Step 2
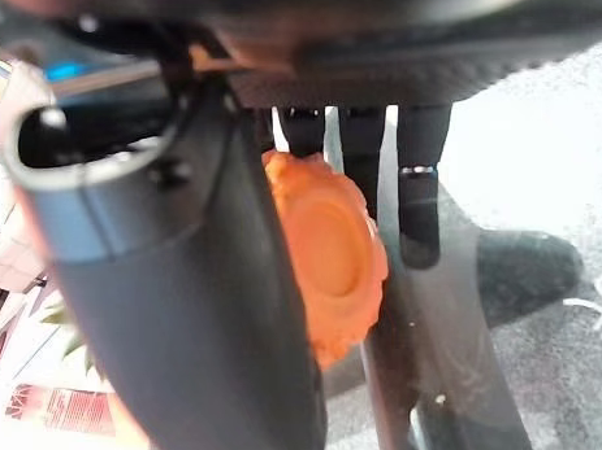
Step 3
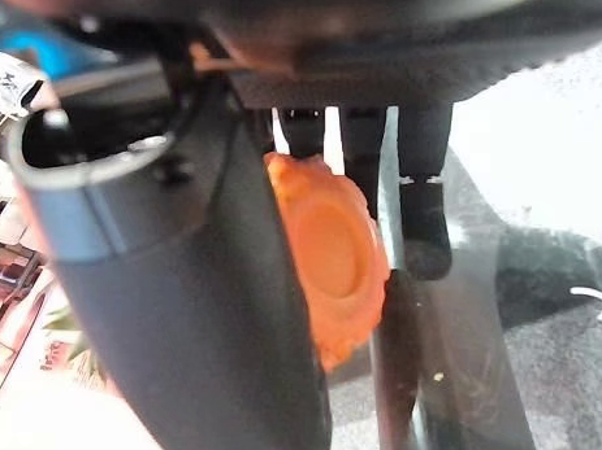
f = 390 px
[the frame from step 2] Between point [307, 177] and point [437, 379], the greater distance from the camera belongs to point [437, 379].
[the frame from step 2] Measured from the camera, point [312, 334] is 3.5 inches away.
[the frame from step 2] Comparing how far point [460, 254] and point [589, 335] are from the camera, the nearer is point [589, 335].
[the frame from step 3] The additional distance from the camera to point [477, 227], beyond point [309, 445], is 2.6 inches.
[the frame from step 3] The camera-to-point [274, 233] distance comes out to 2.5 inches.
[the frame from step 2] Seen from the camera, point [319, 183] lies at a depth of 3.8 inches.
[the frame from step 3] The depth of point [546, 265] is 4.8 inches.
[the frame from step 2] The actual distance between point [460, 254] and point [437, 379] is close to 1.9 inches.
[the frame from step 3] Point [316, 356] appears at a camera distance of 3.1 inches.
